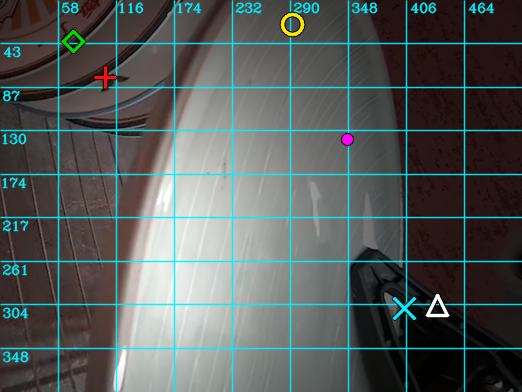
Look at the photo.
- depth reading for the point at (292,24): 147 millimetres
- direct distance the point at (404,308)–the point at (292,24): 150 millimetres
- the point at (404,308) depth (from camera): 260 millimetres
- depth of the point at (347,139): 212 millimetres
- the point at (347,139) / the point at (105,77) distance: 134 millimetres
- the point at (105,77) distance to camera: 276 millimetres
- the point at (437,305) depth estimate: 257 millimetres
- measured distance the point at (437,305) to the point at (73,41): 201 millimetres
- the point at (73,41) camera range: 260 millimetres
